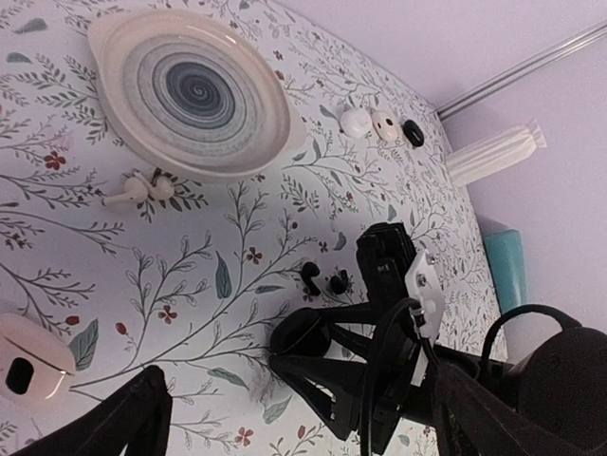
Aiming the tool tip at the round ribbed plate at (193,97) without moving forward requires 9 cm to the left and 8 cm up.
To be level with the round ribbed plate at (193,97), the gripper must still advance 21 cm.
